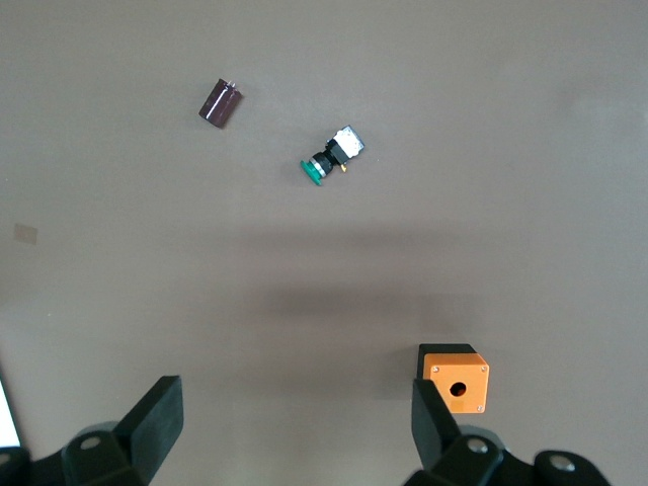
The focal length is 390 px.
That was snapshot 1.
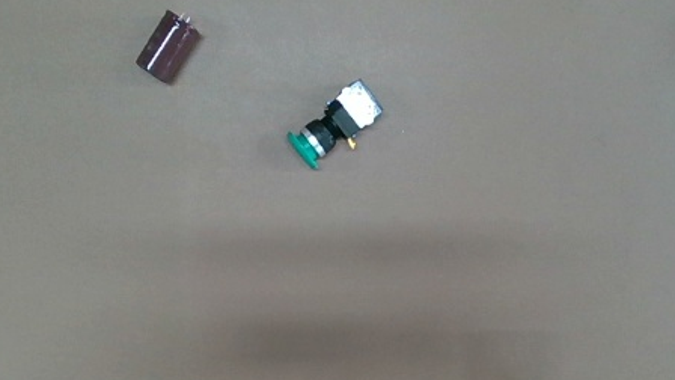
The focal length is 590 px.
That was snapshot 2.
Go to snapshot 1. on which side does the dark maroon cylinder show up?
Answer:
Left
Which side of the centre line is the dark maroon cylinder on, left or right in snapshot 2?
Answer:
Left
